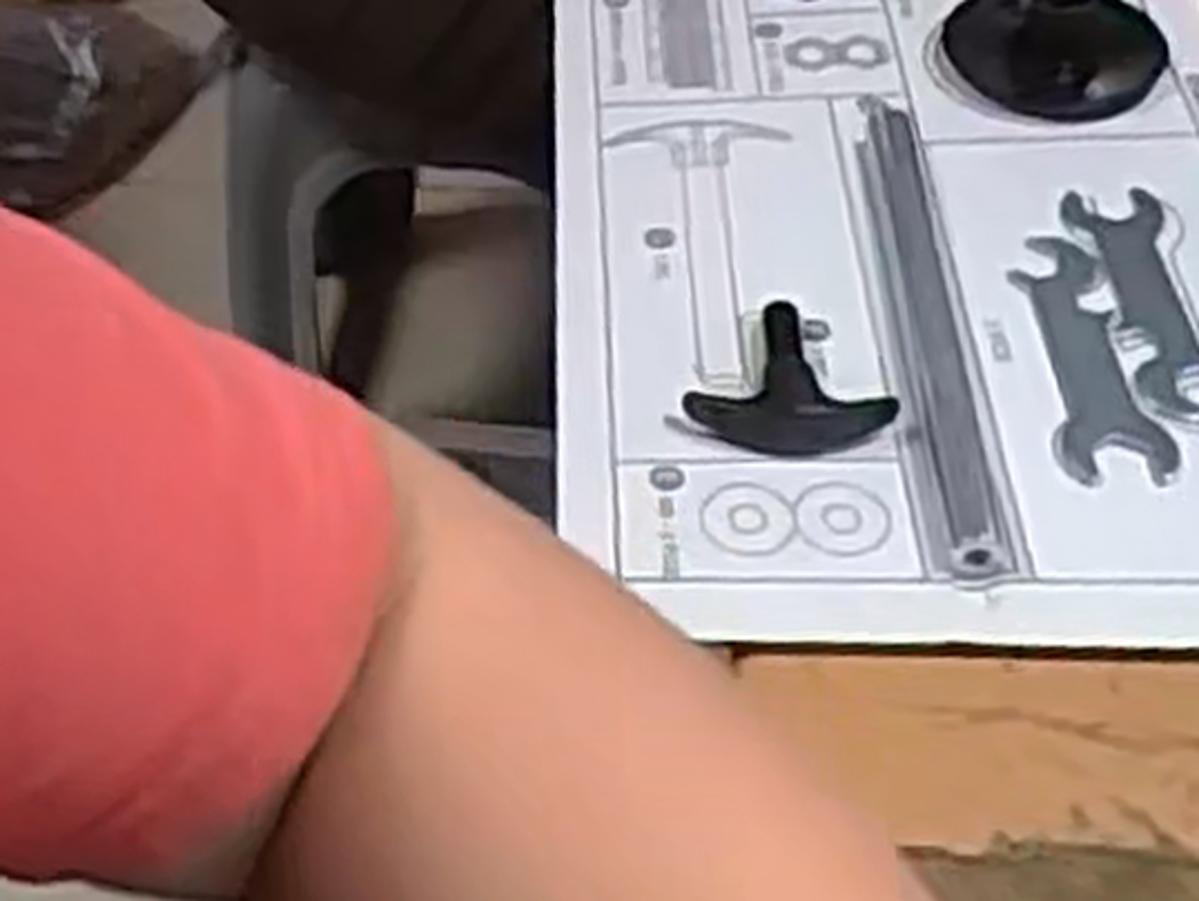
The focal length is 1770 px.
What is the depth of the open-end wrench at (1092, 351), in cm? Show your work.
Edges: (1045, 236), (1156, 485)
Physical size across the view ≈ 7.8 cm
Size in pixels = √((1156 - 1045)² + (485 - 236)²) = 273 px
Distance = focal length · physical size / size in pixels = 1770 · 7.8 / 273 = 50.6 cm
